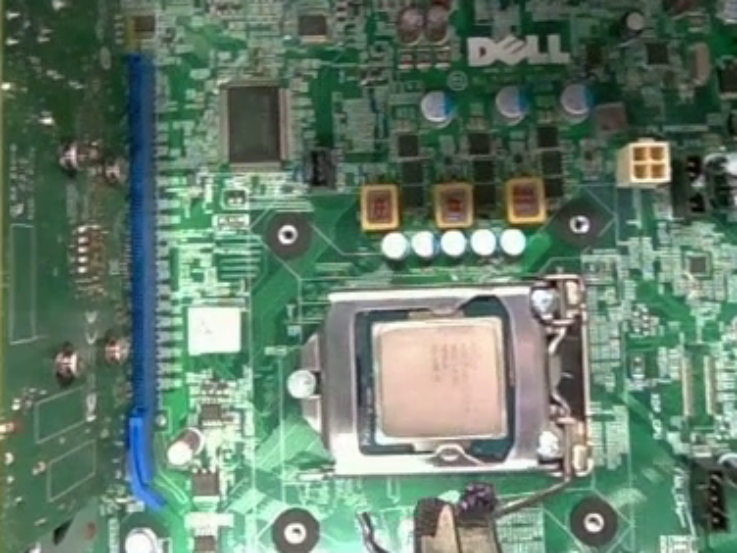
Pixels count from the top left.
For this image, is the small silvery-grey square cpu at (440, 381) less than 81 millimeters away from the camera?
no
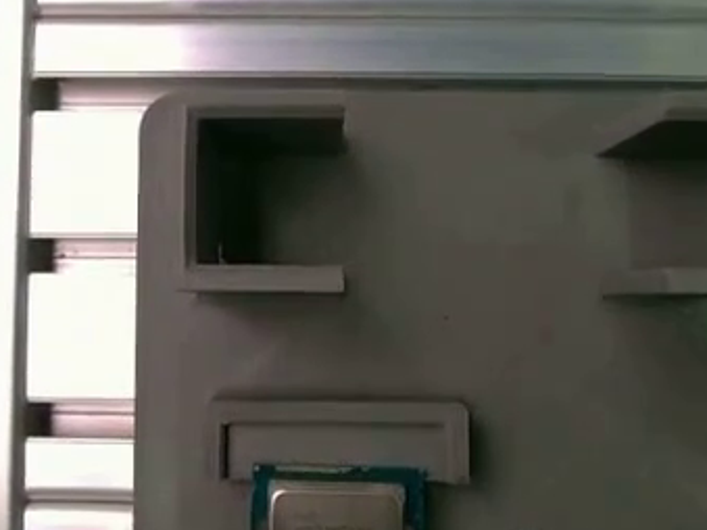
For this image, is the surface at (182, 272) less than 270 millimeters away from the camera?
yes
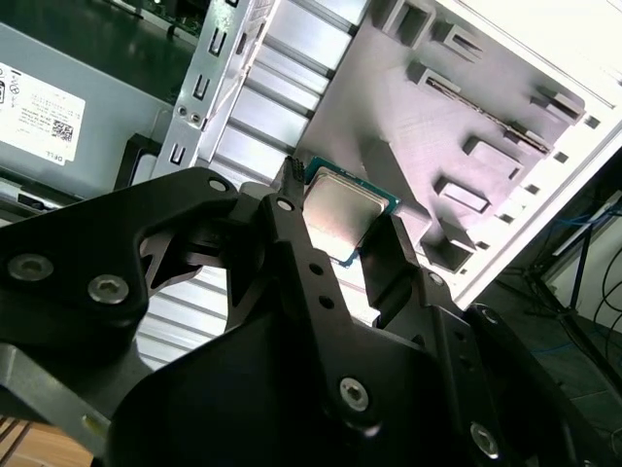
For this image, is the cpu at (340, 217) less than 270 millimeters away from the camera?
yes
